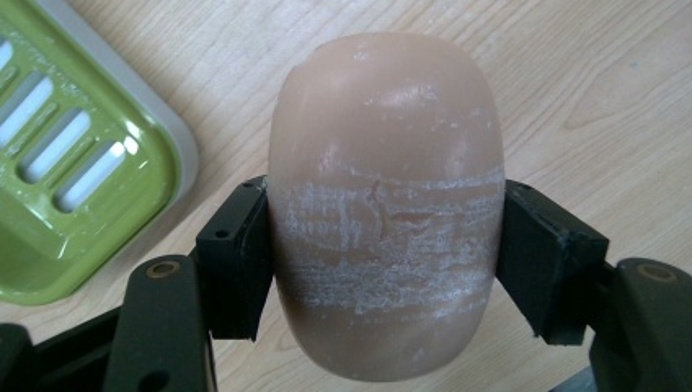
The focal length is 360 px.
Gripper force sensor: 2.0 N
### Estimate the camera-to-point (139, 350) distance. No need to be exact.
0.05 meters

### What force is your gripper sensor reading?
2.0 N

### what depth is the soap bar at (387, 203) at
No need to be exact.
0.07 meters

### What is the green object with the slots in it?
It looks like a soap dish with a slotted green tray.

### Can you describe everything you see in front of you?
My black gripper fingers are on either side of a smooth, tan bar of soap with a cracked, whitish band across it. Beneath it is a light wood-grain surface, and part of a green slotted dish with a pale rim is visible at the upper left.

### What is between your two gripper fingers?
A tan bar of soap with whitish marks is between my gripper fingers.

